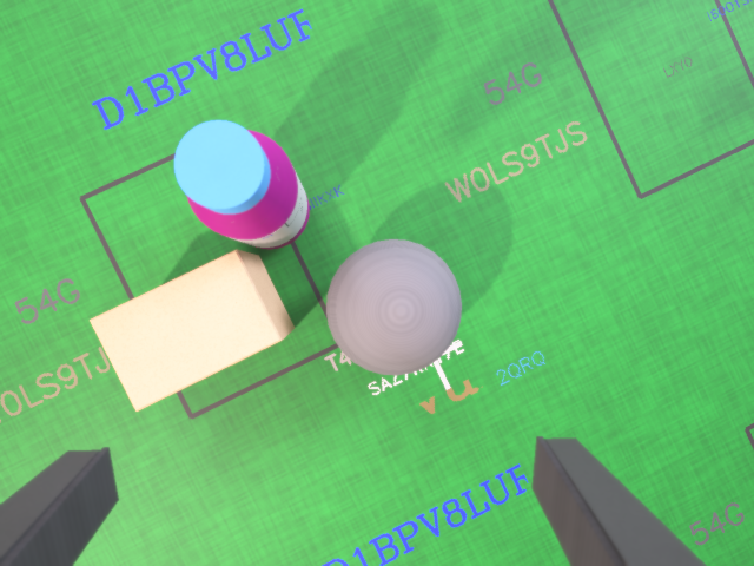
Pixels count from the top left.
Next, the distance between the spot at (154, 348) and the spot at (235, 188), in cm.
9.2cm.
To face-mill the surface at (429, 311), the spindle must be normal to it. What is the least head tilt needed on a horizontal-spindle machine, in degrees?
67°.
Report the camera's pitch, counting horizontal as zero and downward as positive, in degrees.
86°.
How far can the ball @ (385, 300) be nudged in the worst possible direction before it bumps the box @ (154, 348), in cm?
2.1cm.
